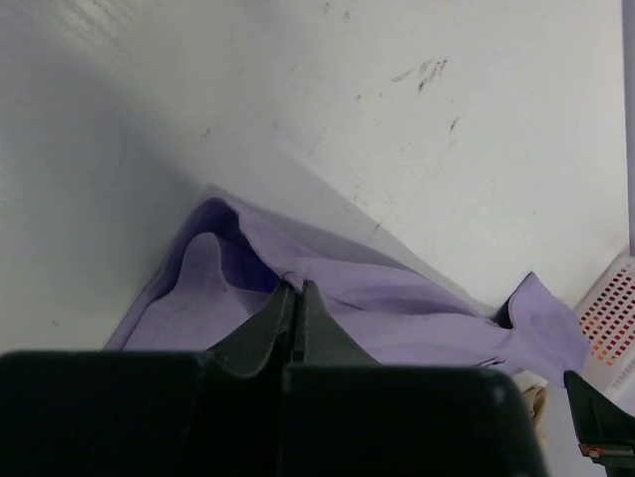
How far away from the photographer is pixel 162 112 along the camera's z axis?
16.6 cm

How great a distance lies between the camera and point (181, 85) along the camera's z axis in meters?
0.165

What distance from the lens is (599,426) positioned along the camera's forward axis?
0.479 metres

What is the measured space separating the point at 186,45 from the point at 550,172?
0.365 meters

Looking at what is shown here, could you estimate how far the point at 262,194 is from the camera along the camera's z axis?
0.699 ft

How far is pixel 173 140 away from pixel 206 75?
3.2 cm

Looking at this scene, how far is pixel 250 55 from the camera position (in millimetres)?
175

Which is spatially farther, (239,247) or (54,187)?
(239,247)

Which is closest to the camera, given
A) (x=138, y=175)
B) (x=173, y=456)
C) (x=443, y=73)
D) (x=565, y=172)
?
(x=173, y=456)

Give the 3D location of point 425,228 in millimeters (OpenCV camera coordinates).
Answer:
(86, -8, 312)

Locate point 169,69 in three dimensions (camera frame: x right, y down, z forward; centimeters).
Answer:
(-6.1, -7.0, 16.0)

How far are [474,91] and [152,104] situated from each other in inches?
8.33

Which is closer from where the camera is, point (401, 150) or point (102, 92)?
point (102, 92)

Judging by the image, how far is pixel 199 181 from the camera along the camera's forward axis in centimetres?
19.0

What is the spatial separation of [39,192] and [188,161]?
0.200 feet

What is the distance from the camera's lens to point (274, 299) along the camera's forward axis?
0.118 metres

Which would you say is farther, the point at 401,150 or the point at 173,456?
the point at 401,150

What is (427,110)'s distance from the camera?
0.828 ft

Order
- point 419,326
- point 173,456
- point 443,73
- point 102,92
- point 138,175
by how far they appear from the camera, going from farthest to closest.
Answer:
point 419,326, point 443,73, point 138,175, point 102,92, point 173,456

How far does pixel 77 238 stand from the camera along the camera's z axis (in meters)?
0.171

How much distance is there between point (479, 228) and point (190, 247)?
0.268 metres

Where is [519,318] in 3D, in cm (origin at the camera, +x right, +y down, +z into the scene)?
(25.8, 10.2, 49.4)

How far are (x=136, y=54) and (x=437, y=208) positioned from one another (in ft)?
0.766
